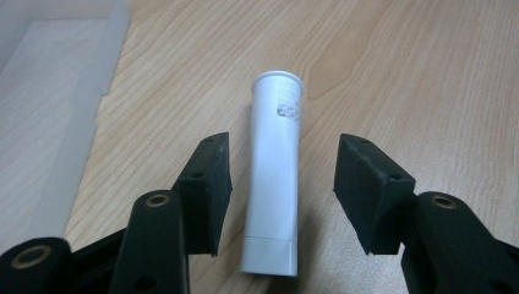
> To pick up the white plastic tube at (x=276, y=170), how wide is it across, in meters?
0.019 meters
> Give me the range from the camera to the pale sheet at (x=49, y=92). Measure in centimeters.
15.4 centimeters
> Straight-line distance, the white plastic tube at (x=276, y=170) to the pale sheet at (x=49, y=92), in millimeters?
143 millimeters
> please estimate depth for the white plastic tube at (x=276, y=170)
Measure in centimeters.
11.1 centimeters
